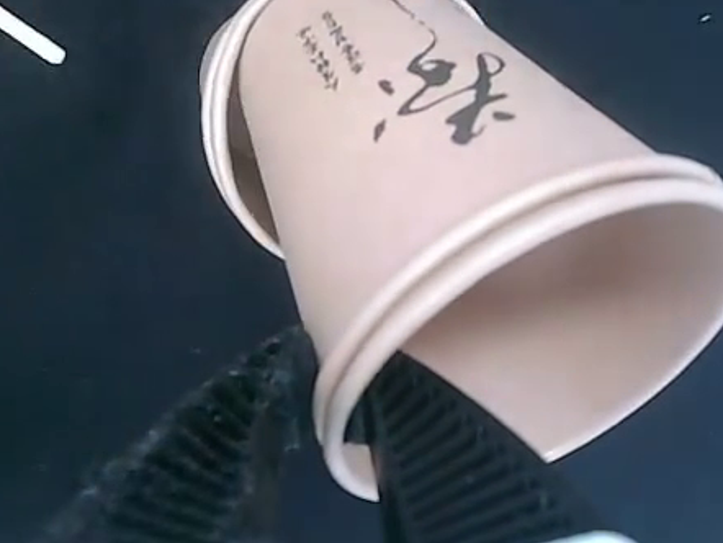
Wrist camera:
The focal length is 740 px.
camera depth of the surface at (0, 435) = 10.6in
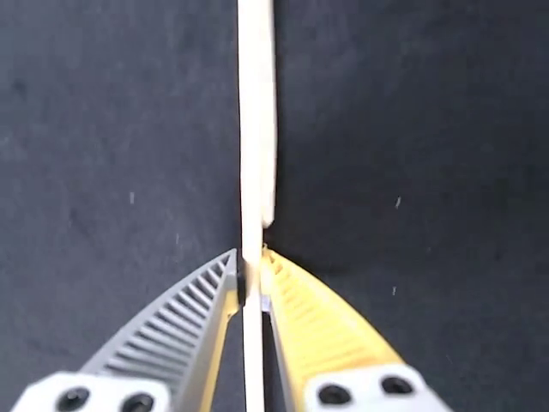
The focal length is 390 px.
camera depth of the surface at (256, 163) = 4.2in
